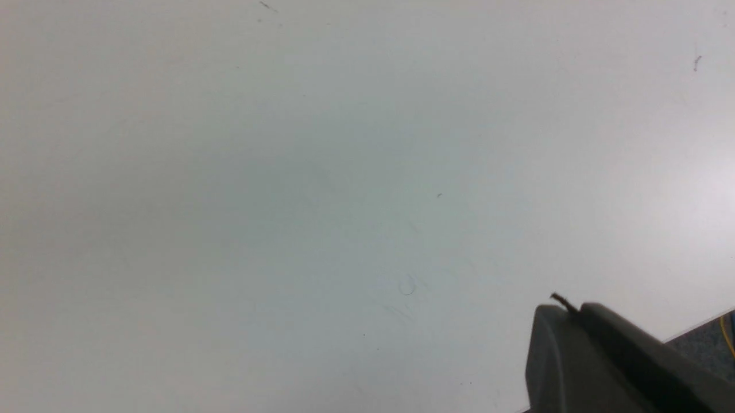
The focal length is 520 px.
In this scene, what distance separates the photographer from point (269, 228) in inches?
12.40

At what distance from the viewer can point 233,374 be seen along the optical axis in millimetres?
288

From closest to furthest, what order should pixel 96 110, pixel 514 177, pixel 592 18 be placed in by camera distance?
pixel 96 110, pixel 514 177, pixel 592 18

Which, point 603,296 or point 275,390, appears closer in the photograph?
point 275,390

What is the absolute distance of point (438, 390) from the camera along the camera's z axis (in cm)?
30.6

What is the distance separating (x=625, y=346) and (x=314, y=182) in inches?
9.83

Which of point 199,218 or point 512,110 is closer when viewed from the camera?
point 199,218

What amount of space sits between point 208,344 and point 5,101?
0.19 meters

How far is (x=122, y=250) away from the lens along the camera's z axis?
297mm

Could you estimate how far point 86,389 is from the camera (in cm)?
27.3

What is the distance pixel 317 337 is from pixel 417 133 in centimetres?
15.0

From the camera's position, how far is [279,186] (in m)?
0.32

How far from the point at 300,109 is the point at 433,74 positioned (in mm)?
99

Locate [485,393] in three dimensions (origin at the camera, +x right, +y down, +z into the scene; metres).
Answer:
(0.068, 0.108, 0.311)

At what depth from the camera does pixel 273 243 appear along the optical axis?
0.31 metres

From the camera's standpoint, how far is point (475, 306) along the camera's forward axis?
0.33m

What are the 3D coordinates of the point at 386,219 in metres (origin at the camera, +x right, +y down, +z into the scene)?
(0.010, 0.004, 0.330)

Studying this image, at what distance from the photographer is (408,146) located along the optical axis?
1.141 feet

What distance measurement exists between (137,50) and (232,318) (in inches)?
7.22

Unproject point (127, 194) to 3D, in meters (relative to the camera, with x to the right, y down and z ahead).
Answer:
(-0.143, -0.011, 0.306)

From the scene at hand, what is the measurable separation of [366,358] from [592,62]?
0.28 metres

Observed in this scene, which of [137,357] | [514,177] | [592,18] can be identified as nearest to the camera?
[137,357]
